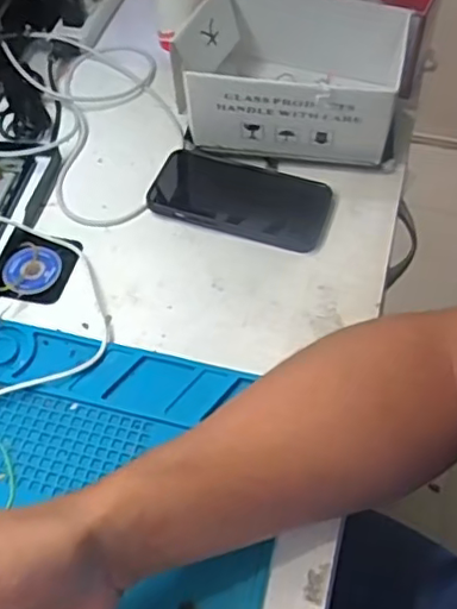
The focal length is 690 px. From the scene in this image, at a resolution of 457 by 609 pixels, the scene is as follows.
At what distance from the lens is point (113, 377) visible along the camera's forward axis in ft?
1.611

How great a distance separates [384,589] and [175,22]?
0.581 m

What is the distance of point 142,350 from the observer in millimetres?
500

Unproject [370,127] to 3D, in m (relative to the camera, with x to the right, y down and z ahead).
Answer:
(0.121, -0.151, 0.577)

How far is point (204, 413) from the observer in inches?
18.65

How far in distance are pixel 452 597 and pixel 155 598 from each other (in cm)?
30.1

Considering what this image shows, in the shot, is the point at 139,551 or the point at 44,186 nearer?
the point at 139,551

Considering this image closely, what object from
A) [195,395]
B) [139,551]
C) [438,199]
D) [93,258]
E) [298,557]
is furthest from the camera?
[438,199]

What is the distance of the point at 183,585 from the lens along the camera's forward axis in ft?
1.345

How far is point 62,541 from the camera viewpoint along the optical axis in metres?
0.315

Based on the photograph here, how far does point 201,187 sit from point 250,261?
4.97 inches

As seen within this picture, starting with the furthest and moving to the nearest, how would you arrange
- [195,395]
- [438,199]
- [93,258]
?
[438,199] → [93,258] → [195,395]

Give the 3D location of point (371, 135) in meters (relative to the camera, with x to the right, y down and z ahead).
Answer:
(0.123, -0.146, 0.583)

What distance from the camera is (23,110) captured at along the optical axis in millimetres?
656

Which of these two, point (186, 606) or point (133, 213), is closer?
point (186, 606)

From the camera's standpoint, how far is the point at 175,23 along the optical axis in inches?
28.12

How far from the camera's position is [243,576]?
0.416 meters

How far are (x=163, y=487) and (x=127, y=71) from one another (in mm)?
511

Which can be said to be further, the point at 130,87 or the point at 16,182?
the point at 130,87

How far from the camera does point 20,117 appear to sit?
0.652 m

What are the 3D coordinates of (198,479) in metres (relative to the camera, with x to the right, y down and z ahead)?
(-0.016, 0.088, 0.355)

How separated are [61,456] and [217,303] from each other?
162 millimetres

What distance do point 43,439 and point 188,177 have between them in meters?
0.289
